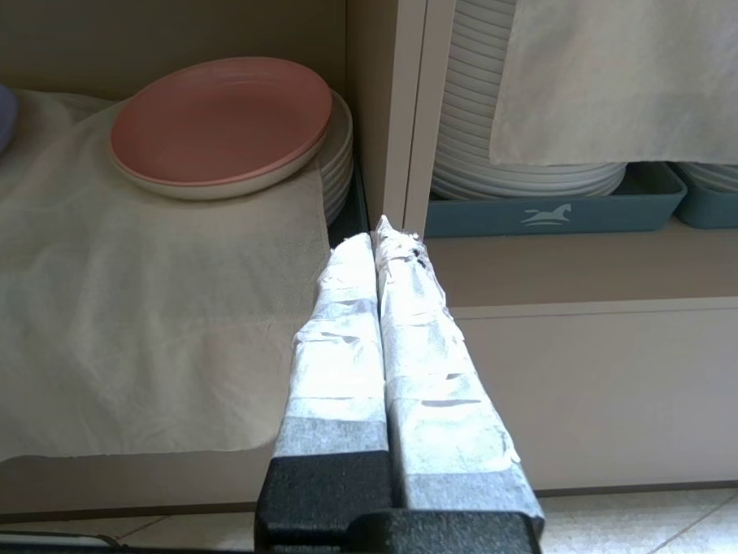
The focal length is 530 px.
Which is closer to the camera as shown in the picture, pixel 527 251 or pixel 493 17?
pixel 493 17

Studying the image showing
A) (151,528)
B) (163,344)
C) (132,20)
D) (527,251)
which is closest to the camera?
(163,344)

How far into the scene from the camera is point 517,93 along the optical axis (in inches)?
15.41

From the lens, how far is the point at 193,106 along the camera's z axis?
0.475m

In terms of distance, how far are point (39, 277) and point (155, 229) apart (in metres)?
0.096

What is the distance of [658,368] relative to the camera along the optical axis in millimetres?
493

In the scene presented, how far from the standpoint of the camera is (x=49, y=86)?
57.9cm

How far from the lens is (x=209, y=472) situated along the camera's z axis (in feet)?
1.924

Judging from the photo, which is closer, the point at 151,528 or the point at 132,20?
the point at 132,20

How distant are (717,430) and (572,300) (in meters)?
0.318

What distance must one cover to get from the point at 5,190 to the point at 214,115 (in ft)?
0.604

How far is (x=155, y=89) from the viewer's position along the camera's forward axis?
0.465 meters

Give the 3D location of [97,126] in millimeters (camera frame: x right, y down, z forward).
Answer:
(-246, -137, 454)

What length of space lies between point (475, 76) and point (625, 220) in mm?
199

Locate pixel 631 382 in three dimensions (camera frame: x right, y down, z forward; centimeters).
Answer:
(24.6, 9.9, 50.3)

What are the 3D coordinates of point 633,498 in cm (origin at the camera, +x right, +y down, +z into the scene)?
(34.5, 28.8, 69.7)

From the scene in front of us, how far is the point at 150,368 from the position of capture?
1.342 ft

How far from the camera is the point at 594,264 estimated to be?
453 millimetres

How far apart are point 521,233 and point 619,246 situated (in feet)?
0.279

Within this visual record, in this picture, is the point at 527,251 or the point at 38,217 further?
the point at 527,251

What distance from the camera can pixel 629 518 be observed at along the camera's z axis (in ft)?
2.219

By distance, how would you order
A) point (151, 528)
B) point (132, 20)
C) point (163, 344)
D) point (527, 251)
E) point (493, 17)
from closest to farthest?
1. point (493, 17)
2. point (163, 344)
3. point (527, 251)
4. point (132, 20)
5. point (151, 528)

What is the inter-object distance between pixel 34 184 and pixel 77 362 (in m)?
0.150
